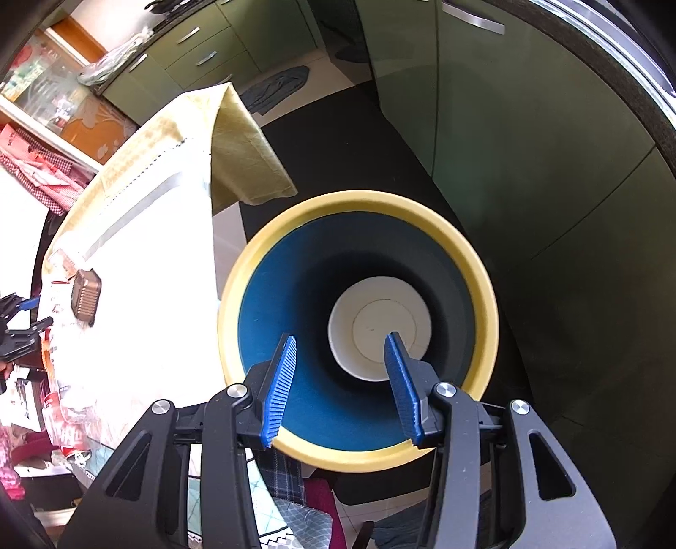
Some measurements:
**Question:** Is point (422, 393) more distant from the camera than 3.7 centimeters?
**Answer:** yes

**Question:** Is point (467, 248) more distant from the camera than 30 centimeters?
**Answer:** no

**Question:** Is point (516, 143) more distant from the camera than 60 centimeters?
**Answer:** no

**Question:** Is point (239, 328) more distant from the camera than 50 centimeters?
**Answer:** no

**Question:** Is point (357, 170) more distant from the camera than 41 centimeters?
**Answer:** yes

